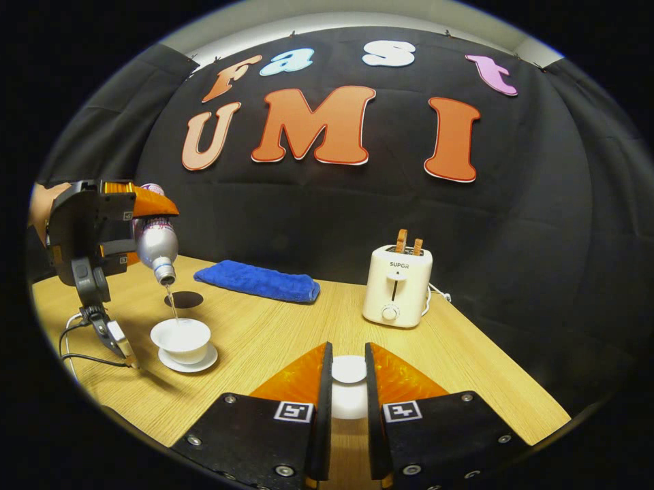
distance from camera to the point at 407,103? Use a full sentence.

In camera coordinates, the point at 407,103 has a depth of 480 mm.

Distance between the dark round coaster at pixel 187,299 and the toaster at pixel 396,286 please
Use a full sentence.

The distance of the dark round coaster at pixel 187,299 from the toaster at pixel 396,286 is about 465 mm.

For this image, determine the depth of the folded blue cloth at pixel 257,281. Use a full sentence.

The distance between the lens and the folded blue cloth at pixel 257,281 is 562 mm.

